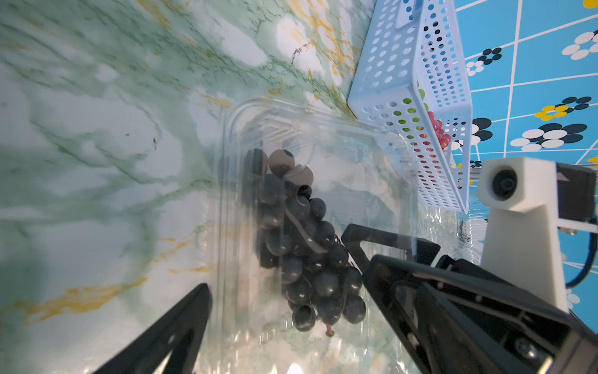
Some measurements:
- Is a right pan the correct fix for the basket located at [410, 79] being off-centre?
- yes
- Hit the basket located at [410, 79] sideways toward the nearest side edge of the frame. Which way is that, left or right?
- right
